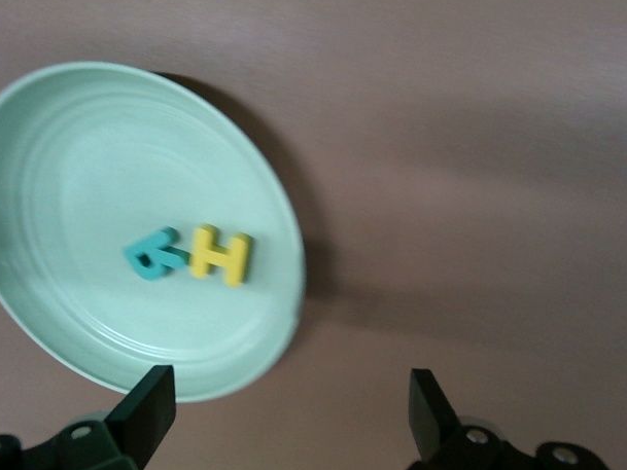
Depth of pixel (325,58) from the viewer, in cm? That's 19.1 cm.
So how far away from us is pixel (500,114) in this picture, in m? Looks like 0.187 m.
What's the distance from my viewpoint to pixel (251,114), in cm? Depth: 20.7 cm.
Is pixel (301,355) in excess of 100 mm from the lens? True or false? true
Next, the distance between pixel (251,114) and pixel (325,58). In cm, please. Best guess: 4.7 cm.
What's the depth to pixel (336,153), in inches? 8.1 in or so.
